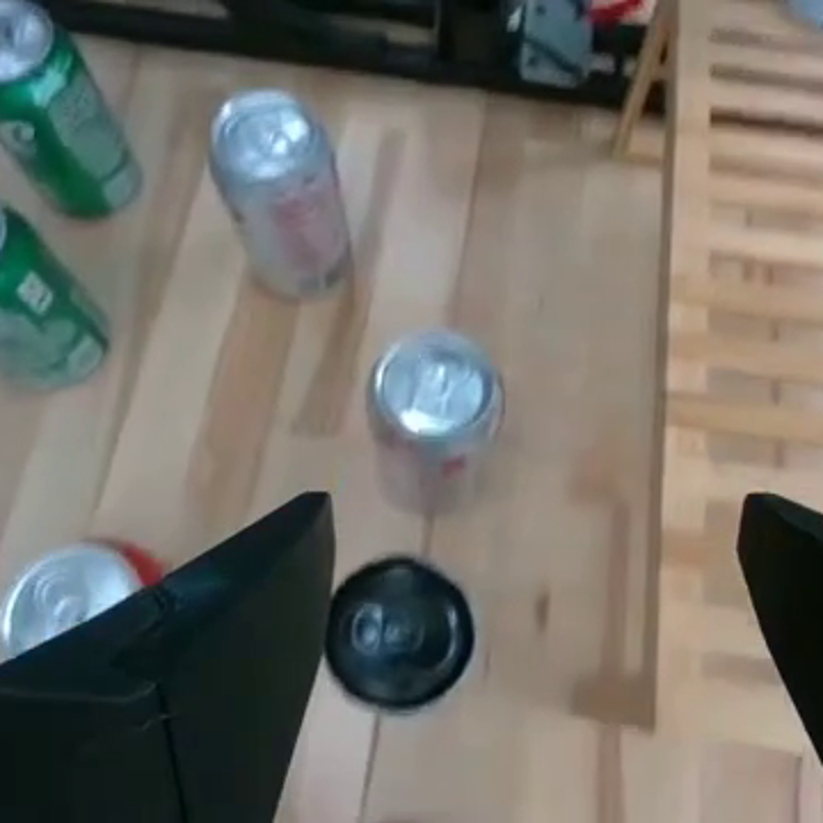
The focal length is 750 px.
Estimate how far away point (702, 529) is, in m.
0.272
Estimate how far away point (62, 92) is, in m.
0.398
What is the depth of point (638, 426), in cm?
46.6
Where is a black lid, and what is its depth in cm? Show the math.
Pixel: (403, 632)
Edges: (352, 694), (442, 574)
Apparent size = sqrt((442 - 352)^2 + (694 - 574)^2) = 150 px
True size ≈ 5.1 cm
Distance = focal length * true size / apparent size = 750 * 5.1 / 150 = 25.5 cm
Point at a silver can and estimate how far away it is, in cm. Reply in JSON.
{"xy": [275, 172], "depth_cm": 37.2}
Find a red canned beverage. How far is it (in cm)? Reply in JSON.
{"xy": [88, 574], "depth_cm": 29.4}
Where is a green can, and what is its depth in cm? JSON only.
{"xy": [26, 81], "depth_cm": 38.2}
